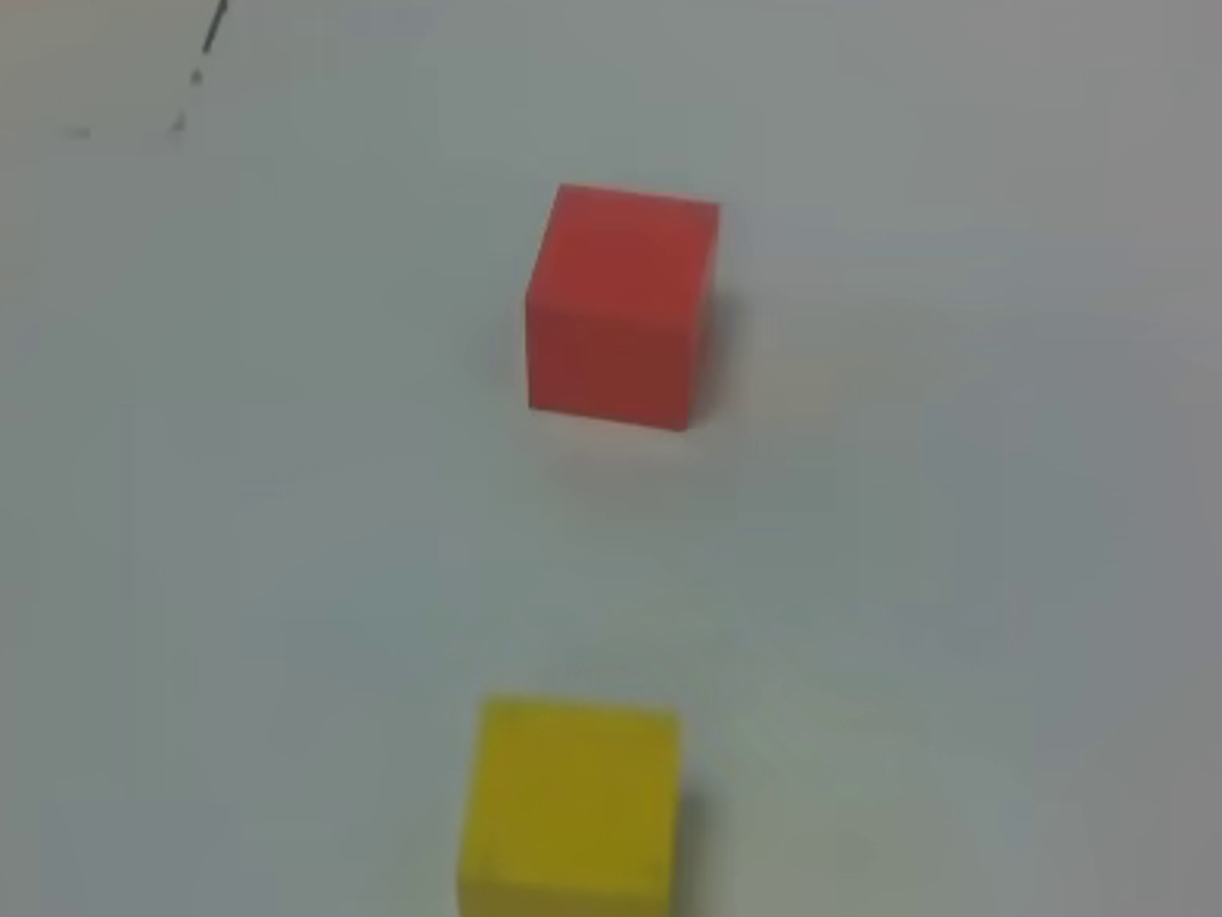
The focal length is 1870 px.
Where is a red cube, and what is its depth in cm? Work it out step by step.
Location: (623, 309)
Endpoints: (604, 419), (631, 193)
Span in pixels = √((631 − 604)² + (419 − 193)²) = 228 px
Actual span ≈ 5.3 cm
Distance = focal length × actual span ÷ span in pixels = 1870 × 5.3 ÷ 228 = 43.5 cm
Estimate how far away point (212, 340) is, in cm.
47.2
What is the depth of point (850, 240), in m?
0.48
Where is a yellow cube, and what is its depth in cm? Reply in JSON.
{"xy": [570, 837], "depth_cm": 34.4}
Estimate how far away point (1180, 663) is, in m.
0.40
